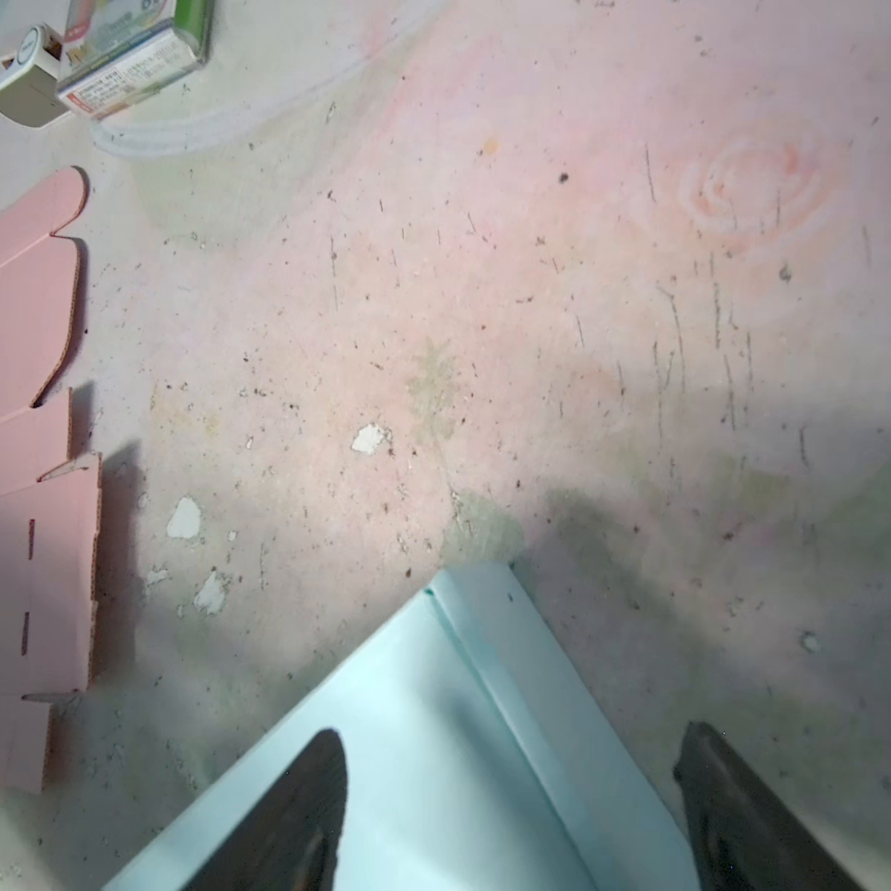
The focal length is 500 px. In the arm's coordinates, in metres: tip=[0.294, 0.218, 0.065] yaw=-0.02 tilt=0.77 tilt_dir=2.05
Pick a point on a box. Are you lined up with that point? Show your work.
Box: at (444, 741)
Going straight down, the gripper lands at: (578, 694)
Gap right in the image ≈ -0.016 m
Gap up in the image ≈ -0.001 m
Image right, in the arm's axes = (cos(yaw), sin(yaw)) = (cos(-0.02), sin(-0.02)) = (1.000, -0.020)
Image up, in the arm's axes = (-sin(yaw), cos(yaw)) = (0.020, 1.000)
Move = gap right × image right + gap up × image up = -0.016 × (1.000, -0.020) + (-0.001) × (0.020, 1.000) = (-0.016, -0.001) m
Target = tip + move = (0.294, 0.218) + (-0.016, -0.001) = (0.278, 0.217) m
Length of the move = √((-0.016)² + (-0.001)²) = 0.016 m
Lined up (within 0.02 m)? 0.016 < 0.02, so yes
